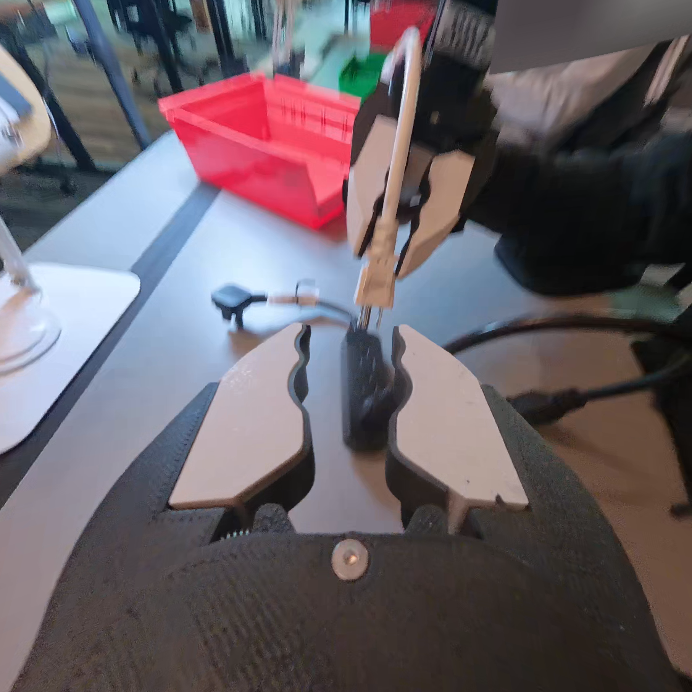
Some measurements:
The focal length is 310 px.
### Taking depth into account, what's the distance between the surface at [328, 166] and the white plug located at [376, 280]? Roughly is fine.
About 485 mm.

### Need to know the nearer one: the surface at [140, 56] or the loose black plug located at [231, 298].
The loose black plug located at [231, 298].

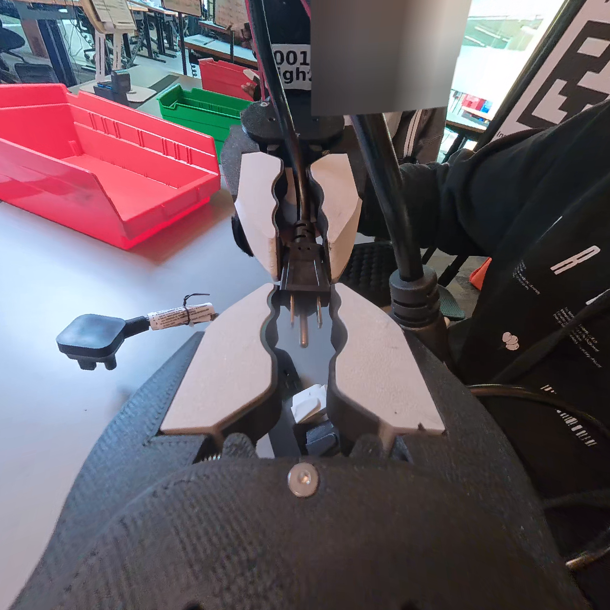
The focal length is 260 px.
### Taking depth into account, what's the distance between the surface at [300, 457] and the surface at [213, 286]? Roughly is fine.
About 227 mm.

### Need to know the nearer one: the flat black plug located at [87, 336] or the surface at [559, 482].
The flat black plug located at [87, 336].

